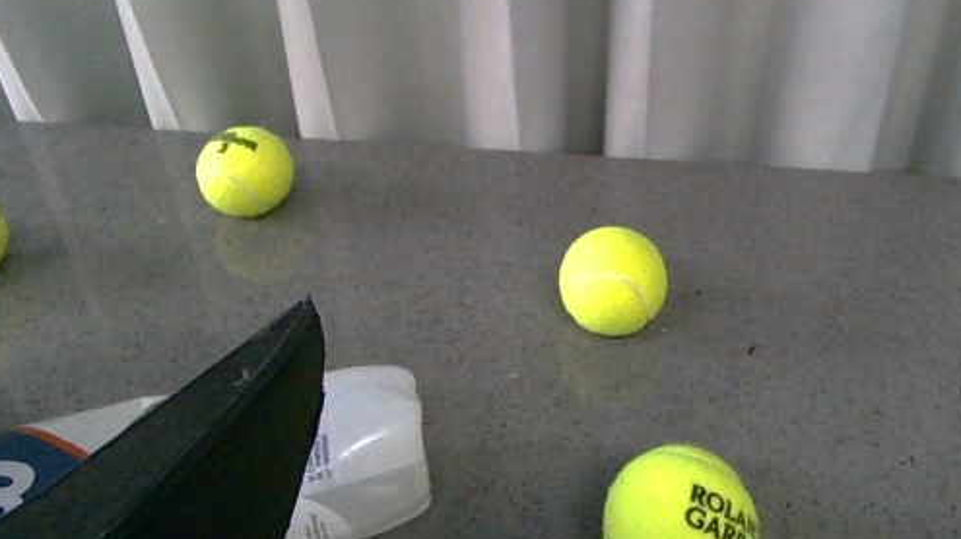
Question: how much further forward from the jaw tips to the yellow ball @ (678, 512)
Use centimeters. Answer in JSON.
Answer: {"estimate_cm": 11.7}

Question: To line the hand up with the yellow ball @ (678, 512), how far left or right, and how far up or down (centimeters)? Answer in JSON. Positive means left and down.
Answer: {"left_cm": -3.5, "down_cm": 20.6}

